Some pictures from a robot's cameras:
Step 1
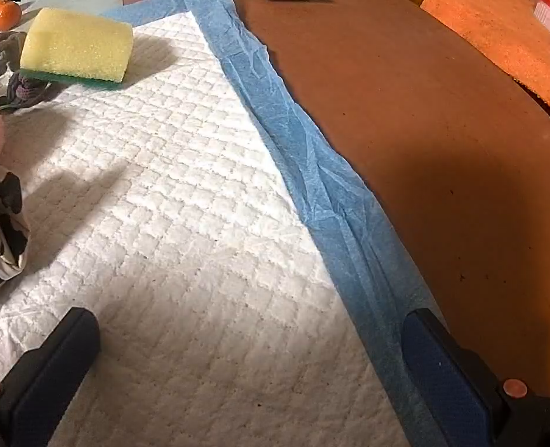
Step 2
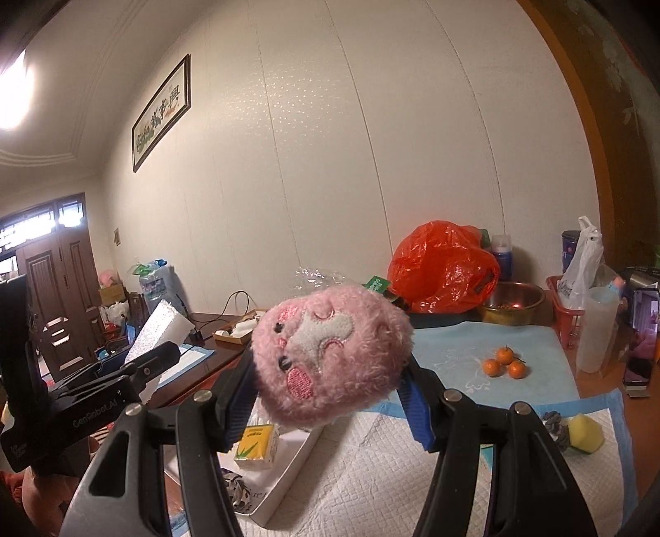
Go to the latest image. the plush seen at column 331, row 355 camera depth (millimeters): 89
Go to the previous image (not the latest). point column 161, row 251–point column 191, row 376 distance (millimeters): 46
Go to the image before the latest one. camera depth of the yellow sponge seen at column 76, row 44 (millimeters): 147
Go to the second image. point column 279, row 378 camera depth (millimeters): 90
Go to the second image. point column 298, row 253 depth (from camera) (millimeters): 1040
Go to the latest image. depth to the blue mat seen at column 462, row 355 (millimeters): 461
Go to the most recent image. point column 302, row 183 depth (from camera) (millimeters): 936
